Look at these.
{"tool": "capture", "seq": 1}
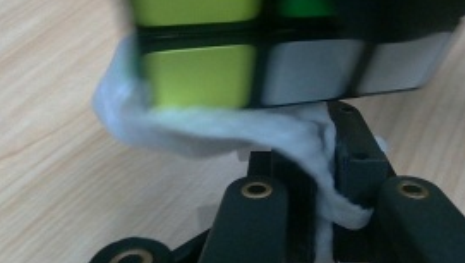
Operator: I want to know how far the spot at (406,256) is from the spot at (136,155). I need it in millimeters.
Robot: 121 millimetres
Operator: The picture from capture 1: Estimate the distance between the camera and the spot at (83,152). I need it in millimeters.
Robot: 166 millimetres
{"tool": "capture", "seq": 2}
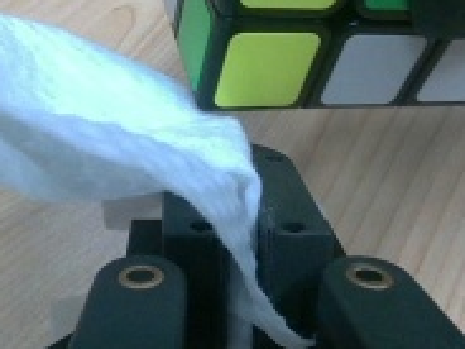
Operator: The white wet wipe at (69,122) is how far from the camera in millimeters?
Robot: 85 millimetres
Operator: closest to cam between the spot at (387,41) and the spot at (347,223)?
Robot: the spot at (387,41)
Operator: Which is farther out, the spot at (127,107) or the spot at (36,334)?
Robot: the spot at (36,334)
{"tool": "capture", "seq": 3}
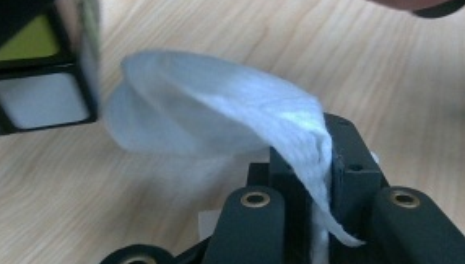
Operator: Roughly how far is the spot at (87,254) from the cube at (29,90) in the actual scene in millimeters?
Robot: 80 millimetres
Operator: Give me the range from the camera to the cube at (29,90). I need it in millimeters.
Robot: 78 millimetres
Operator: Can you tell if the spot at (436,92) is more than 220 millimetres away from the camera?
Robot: nope
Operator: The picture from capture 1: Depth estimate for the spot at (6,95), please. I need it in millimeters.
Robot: 188 millimetres
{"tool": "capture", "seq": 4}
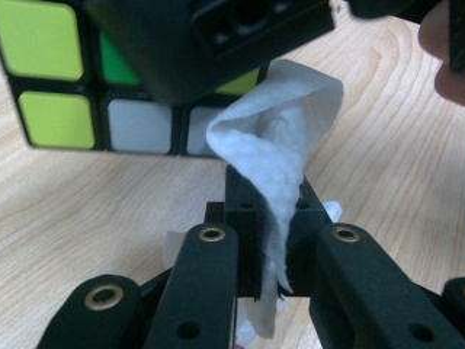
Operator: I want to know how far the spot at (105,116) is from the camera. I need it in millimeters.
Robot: 73 millimetres
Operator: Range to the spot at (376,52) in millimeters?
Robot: 290 millimetres
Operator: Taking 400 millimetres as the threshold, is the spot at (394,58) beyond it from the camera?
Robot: nope
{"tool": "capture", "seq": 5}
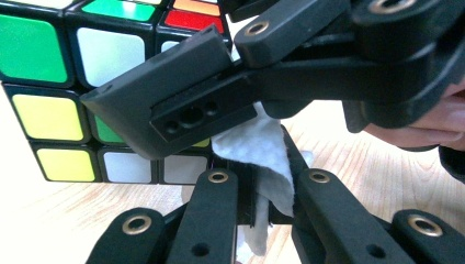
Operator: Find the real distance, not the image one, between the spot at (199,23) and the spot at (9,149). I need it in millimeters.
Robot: 203 millimetres
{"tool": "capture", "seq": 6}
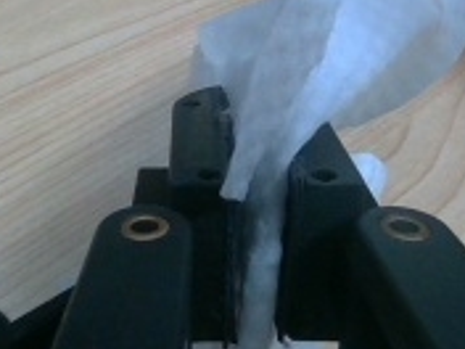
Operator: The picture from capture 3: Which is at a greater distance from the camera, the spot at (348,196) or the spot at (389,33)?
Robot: the spot at (389,33)
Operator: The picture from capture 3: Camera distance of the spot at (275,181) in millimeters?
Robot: 78 millimetres
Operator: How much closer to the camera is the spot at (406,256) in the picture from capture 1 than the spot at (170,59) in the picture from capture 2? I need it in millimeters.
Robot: 149 millimetres
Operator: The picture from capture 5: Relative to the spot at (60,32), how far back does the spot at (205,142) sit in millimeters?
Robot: 22 millimetres
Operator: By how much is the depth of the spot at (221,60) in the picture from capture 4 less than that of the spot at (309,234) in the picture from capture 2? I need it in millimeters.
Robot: 23 millimetres
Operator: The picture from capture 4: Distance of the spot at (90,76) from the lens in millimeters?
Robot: 67 millimetres
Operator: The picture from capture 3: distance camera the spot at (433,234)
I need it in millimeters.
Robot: 56 millimetres
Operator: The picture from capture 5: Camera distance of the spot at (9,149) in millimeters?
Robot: 177 millimetres
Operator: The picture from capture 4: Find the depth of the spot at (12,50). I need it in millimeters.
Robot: 61 millimetres
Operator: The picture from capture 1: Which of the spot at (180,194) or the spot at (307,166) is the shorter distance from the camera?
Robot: the spot at (307,166)
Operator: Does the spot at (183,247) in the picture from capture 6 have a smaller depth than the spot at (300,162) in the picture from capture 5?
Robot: yep
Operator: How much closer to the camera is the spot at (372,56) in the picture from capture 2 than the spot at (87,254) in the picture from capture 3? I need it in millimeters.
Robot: 47 millimetres
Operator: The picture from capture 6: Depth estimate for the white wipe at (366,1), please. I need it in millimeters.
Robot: 87 millimetres
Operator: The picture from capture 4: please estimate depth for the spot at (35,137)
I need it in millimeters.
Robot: 74 millimetres
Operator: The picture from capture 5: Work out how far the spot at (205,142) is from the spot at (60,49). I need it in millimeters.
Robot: 39 millimetres
